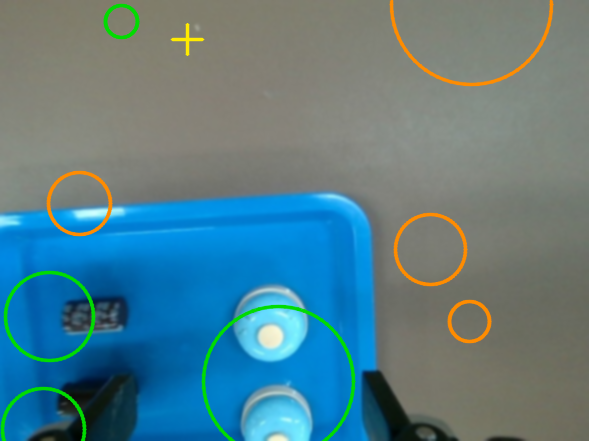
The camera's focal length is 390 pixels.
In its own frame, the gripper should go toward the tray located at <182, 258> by 0.068m left and 0.022m up.
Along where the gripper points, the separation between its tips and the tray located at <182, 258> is 0.184m.
